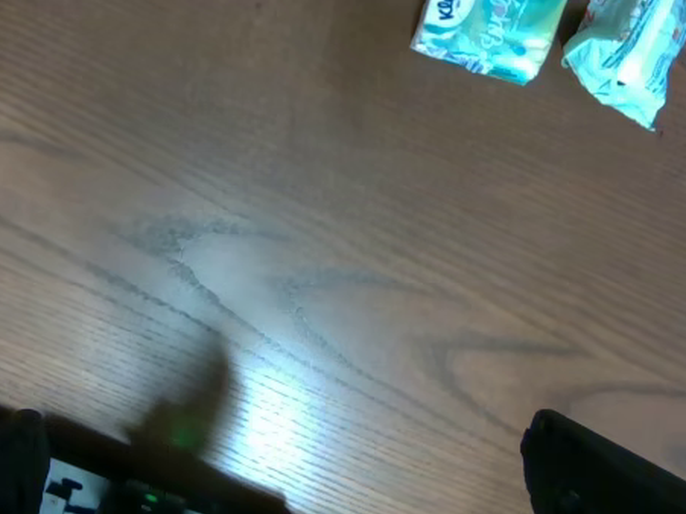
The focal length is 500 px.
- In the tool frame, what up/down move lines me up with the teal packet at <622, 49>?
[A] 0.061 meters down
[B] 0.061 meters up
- [B] 0.061 meters up
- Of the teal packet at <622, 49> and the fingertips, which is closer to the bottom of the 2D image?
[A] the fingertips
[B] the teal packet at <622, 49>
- [A] the fingertips
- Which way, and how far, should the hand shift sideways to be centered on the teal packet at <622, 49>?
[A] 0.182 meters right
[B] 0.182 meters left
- [A] 0.182 meters right
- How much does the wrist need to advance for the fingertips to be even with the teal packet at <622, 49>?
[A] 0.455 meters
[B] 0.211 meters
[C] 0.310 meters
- [B] 0.211 meters
